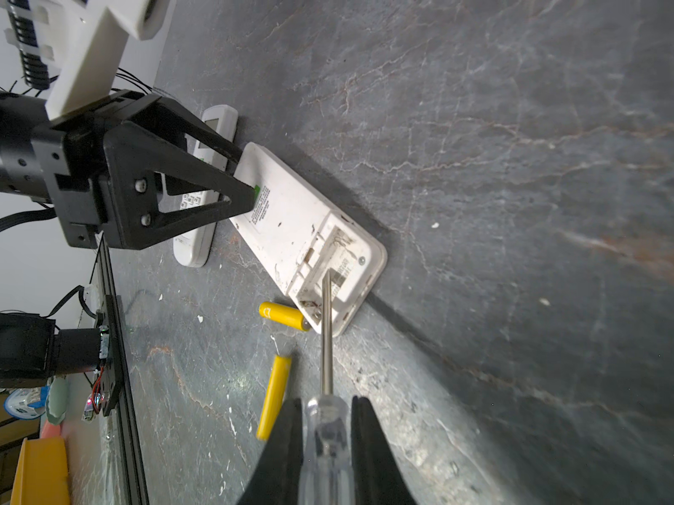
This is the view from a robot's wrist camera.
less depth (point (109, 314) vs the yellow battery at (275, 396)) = yellow battery at (275, 396)
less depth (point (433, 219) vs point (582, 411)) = point (582, 411)
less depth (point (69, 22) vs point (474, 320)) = point (474, 320)
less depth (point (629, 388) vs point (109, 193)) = point (629, 388)
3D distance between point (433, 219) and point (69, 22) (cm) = 20
